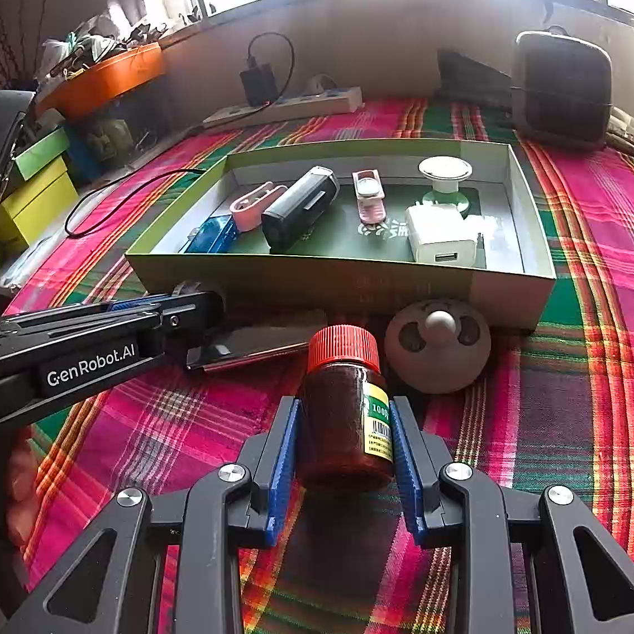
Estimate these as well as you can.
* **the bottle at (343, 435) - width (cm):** 2.9
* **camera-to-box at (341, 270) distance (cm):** 15.3
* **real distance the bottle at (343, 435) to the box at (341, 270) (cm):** 8.0
